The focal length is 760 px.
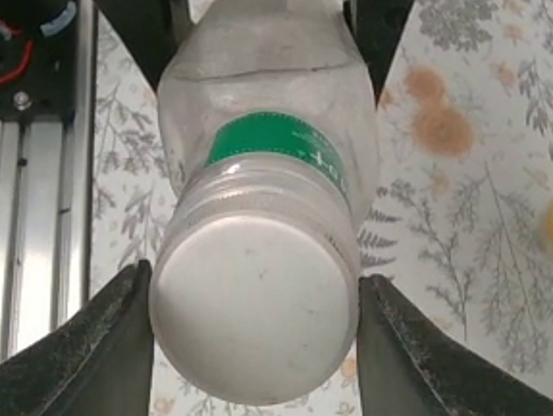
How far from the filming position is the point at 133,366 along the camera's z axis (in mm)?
121

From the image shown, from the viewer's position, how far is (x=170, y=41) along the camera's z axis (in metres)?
0.247

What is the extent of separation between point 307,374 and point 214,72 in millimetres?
101

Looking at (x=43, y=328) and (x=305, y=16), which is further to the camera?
(x=43, y=328)

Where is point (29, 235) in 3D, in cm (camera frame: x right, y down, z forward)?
(-16.3, 1.8, 49.9)

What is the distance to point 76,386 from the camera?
0.291 feet

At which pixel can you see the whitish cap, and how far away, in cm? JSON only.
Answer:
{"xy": [251, 307], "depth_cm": 13.9}

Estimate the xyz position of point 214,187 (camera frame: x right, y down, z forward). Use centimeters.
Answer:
(-1.2, -0.4, 15.1)

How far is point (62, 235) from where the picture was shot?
503mm

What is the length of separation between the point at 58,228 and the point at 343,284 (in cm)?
39.8

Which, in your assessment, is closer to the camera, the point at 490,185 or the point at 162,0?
the point at 162,0

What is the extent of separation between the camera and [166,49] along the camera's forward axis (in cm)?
24.9

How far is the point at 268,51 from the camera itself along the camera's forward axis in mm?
215

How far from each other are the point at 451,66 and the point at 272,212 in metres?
0.488

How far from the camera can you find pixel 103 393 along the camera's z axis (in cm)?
9.8

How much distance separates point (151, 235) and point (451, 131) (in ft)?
0.768

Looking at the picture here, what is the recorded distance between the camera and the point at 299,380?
143 mm

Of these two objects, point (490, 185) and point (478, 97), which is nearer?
point (490, 185)
